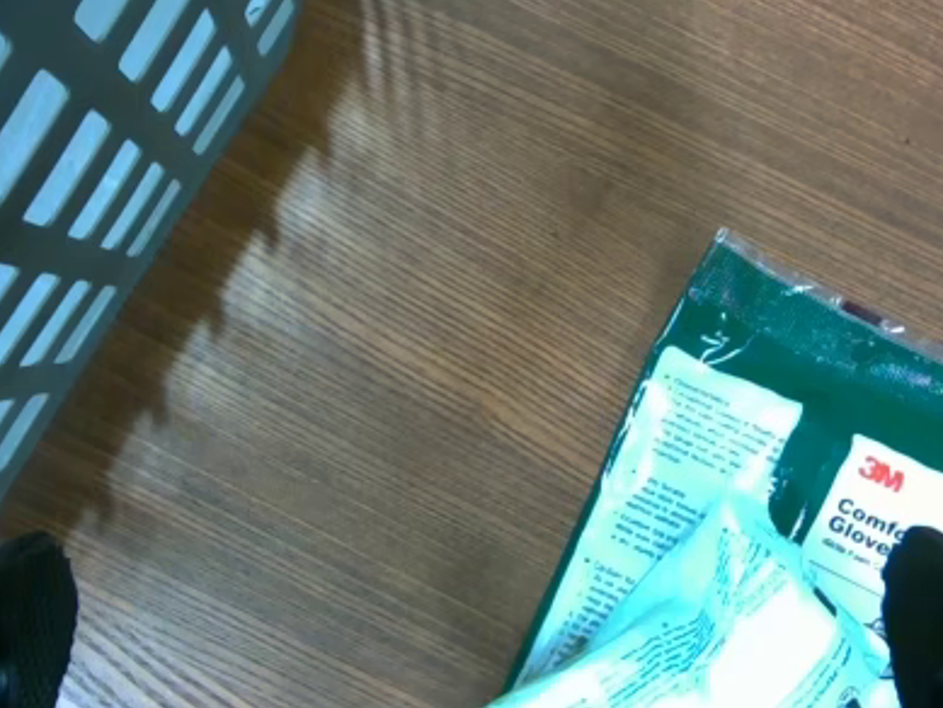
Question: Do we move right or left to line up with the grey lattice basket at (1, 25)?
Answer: Left.

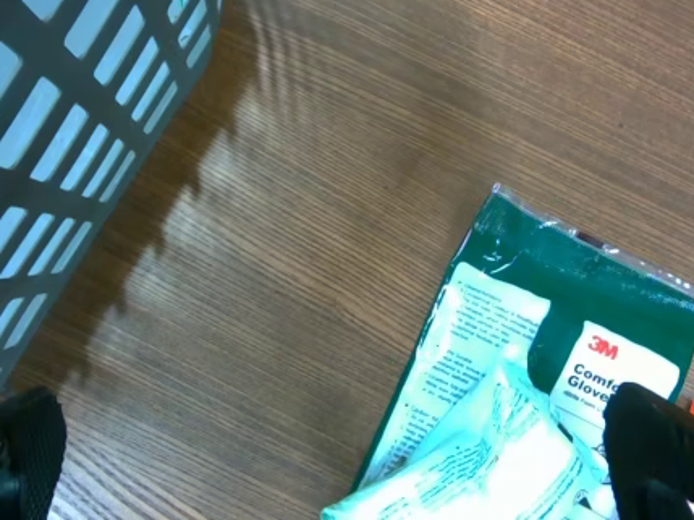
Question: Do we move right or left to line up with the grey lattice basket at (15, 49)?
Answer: Left.

